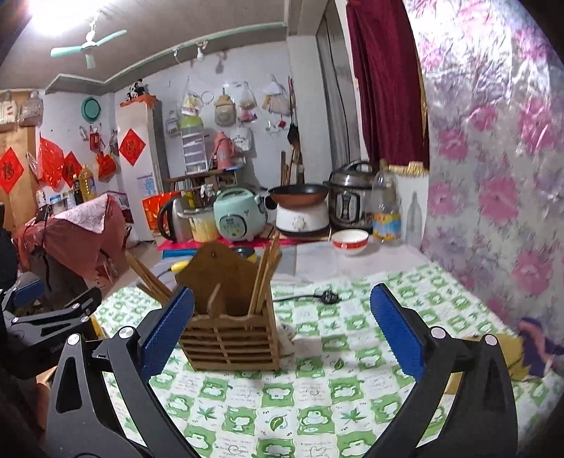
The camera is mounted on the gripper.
* **slatted wooden utensil holder position in the image:** column 229, row 328
* **sensor-to-spot at pixel column 286, row 266 distance (mm):** 668
* **green-checked tablecloth position in the image:** column 317, row 388
* **red-rimmed bowl visible:** True
* **the spot at pixel column 366, row 276 camera distance (mm):** 508
* **sensor-to-bottle seen at column 386, row 208 distance (mm):** 670
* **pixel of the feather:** No feather in view
